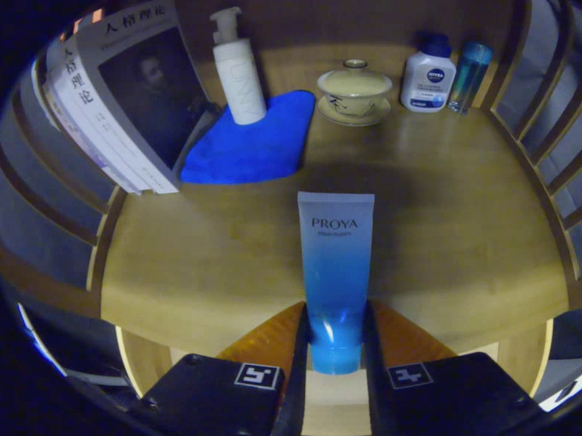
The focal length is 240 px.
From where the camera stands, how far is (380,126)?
234 millimetres

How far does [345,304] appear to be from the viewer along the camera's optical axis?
0.119 m

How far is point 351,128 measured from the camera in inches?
9.39

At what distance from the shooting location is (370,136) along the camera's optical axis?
22.9 centimetres

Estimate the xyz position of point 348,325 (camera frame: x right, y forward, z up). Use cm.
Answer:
(2.9, 11.8, -7.0)

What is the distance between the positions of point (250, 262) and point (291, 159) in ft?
0.380

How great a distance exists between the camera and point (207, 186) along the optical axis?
237 mm

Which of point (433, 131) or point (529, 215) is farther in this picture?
point (433, 131)

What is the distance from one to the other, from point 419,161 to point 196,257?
0.235 metres

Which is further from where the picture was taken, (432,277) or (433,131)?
(433,131)

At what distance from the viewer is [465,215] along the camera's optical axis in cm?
17.0

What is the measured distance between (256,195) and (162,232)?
0.113m

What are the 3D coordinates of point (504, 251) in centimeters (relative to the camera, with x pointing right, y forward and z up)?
(18.5, 14.5, -3.8)

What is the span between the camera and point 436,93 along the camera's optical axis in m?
0.200

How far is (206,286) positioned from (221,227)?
62 millimetres

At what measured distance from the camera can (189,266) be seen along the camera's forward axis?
0.654 ft

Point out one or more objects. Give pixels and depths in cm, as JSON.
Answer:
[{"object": "saucer", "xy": [356, 120], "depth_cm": 23.6}, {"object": "white pump bottle", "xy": [238, 74], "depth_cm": 21.2}, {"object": "white lotion bottle", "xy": [428, 77], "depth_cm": 18.4}, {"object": "wooden countertop", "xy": [452, 236], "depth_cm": 16.5}, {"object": "blue tube", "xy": [335, 265], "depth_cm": 11.7}, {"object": "blue cloth", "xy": [252, 139], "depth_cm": 24.9}]

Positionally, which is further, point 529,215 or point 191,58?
point 191,58
